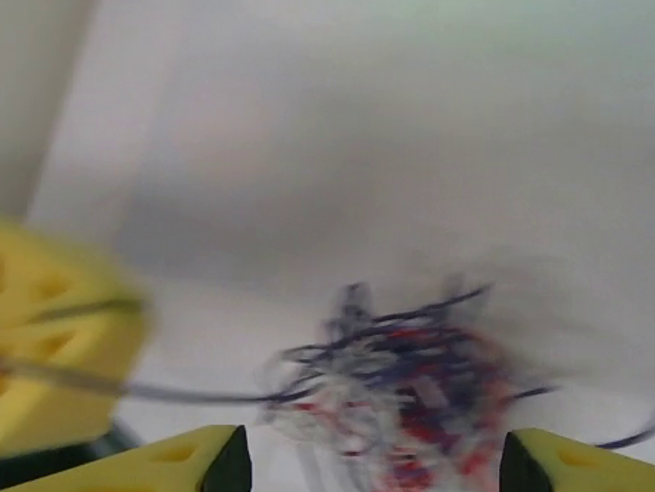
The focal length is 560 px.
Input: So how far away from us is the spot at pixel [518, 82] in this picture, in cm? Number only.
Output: 23
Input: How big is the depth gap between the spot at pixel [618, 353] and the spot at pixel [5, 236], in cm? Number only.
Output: 6
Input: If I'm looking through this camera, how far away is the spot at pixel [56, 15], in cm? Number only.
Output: 67
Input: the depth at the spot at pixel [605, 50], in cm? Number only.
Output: 21
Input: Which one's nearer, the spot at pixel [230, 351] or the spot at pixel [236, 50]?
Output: spot at pixel [230, 351]
